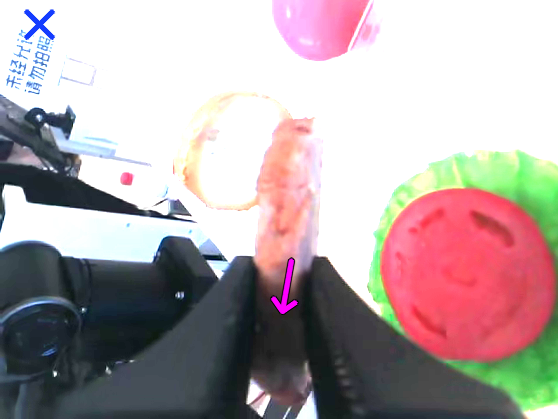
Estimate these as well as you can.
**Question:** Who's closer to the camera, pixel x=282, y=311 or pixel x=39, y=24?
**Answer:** Pixel x=282, y=311

